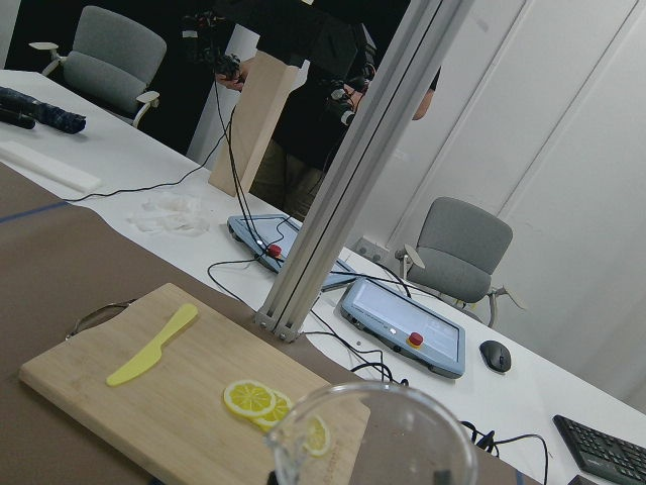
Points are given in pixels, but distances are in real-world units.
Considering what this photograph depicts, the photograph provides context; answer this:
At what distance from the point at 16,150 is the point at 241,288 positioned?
58.9 cm

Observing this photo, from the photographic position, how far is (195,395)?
1.656 ft

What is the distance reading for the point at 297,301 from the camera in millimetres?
654

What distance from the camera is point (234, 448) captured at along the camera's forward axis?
47.0cm

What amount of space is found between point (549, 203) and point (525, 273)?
39.3cm

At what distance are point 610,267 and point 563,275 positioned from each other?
0.218 meters

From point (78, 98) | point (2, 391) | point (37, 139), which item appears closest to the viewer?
point (2, 391)

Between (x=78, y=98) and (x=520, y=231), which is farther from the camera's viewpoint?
(x=520, y=231)

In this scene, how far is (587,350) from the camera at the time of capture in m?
2.517

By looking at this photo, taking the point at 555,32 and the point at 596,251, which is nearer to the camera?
the point at 555,32

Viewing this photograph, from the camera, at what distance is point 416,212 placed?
2548 millimetres

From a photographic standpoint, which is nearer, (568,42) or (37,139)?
(37,139)

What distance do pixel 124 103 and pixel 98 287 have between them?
6.902 ft

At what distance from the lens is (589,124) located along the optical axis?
2.200m

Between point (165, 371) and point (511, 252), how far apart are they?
7.501 ft

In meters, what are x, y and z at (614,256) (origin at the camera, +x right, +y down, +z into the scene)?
(1.461, 0.077, 2.348)

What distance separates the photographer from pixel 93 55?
239.4 cm

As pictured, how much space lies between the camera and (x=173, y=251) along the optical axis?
3.167 ft

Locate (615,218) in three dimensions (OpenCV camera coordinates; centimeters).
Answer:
(143.4, -10.9, 229.5)

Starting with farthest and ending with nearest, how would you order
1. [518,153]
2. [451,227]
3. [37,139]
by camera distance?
1. [518,153]
2. [451,227]
3. [37,139]

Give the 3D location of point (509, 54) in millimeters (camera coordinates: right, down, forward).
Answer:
(871, -880, 2196)

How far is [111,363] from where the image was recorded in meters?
0.493

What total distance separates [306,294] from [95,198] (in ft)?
2.011
